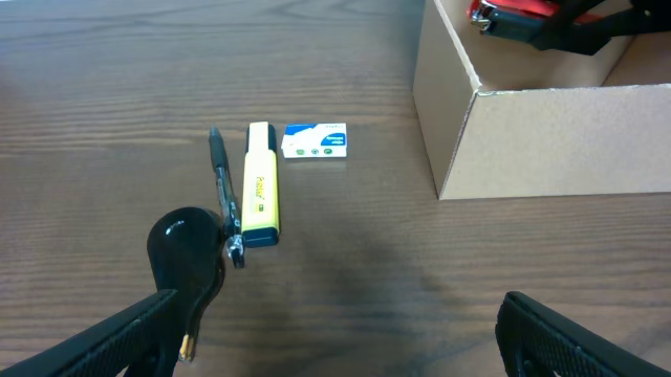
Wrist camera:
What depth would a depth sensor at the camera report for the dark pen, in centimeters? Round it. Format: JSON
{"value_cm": 22}
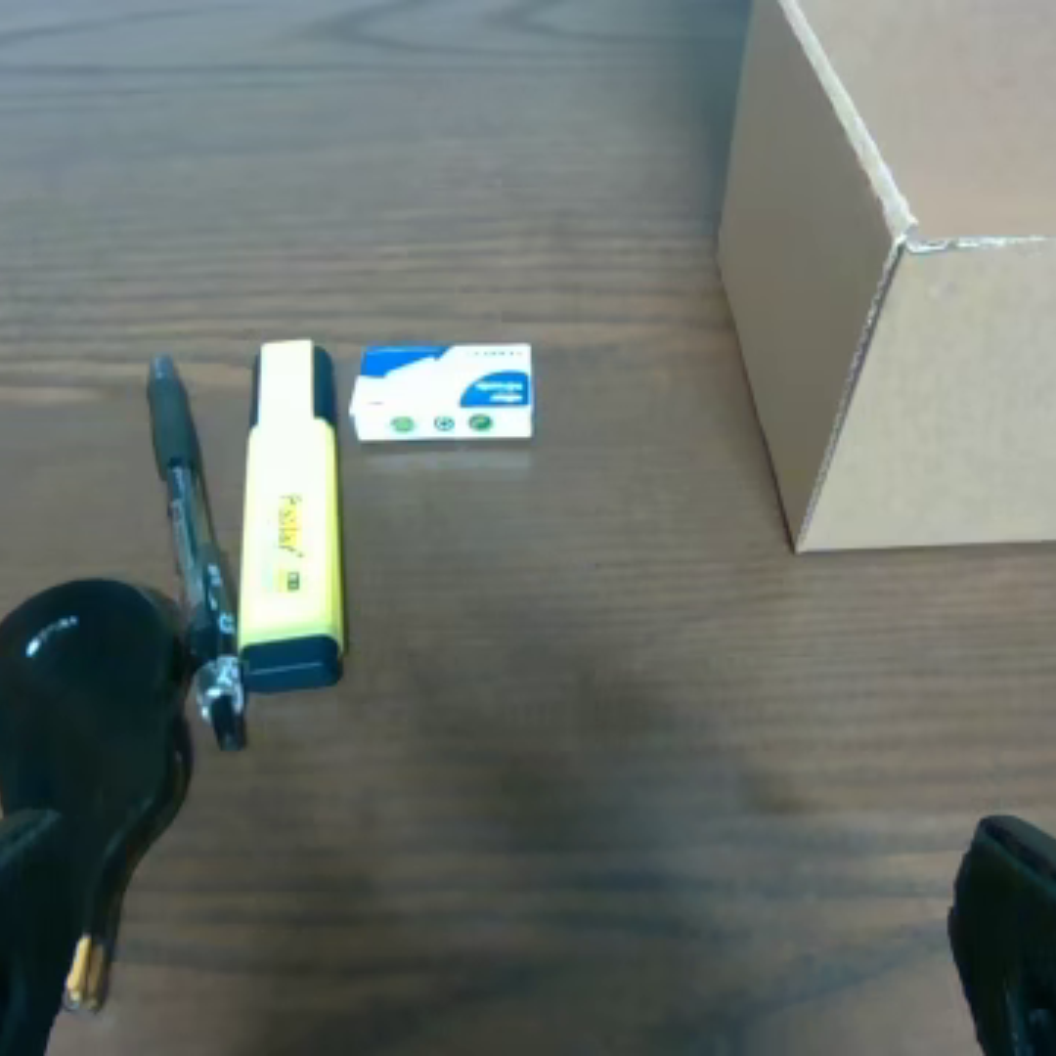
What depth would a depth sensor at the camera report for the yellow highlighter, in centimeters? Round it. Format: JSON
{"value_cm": 25}
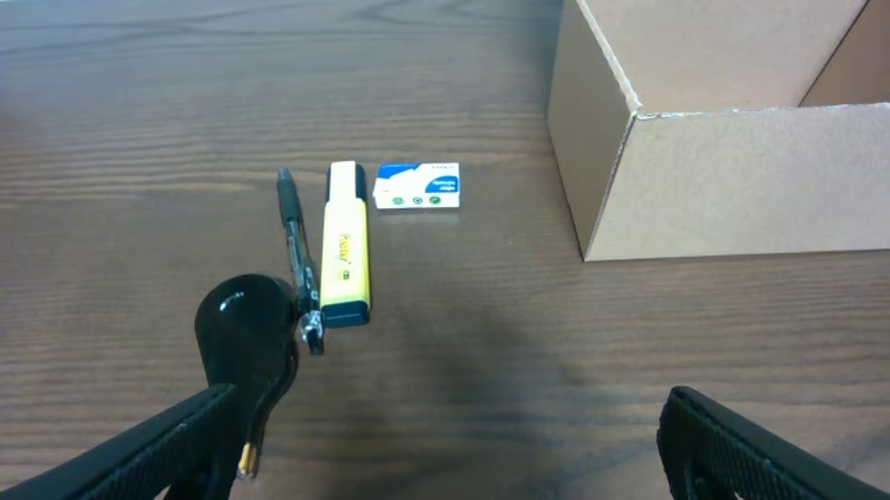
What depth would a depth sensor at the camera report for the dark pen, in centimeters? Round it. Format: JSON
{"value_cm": 22}
